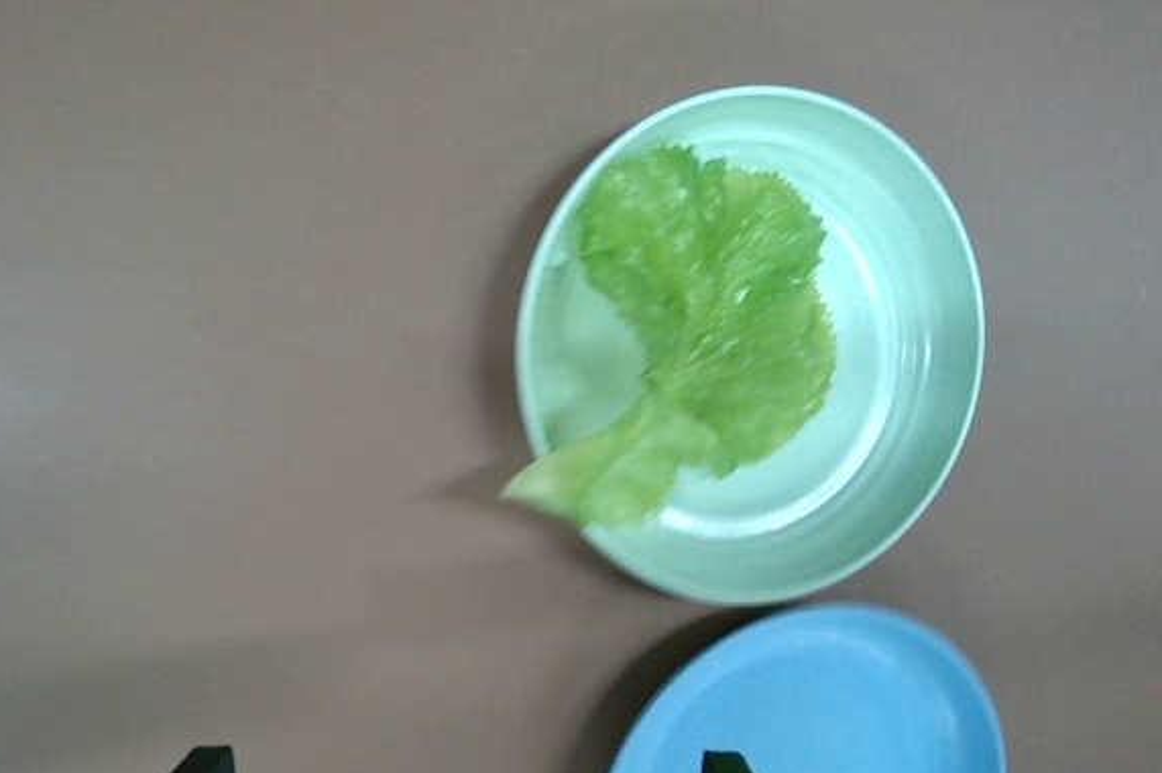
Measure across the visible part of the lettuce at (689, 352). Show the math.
Real span: about 14.0 cm
Opposite edges: (645, 519), (738, 169)
Span in the image = sqrt((738 - 645)^2 + (519 - 169)^2) = 362 px
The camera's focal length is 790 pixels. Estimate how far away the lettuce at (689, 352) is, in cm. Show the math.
Depth = focal length * real span / span in the image = 790 * 14.0 / 362 = 30.6 cm
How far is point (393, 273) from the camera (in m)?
0.295
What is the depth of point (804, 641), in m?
0.343
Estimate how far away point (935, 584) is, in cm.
36.3
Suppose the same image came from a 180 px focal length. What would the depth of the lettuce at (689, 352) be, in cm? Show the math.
Depth = focal length * real span / span in the image = 180 * 14.0 / 362 = 7.0 cm
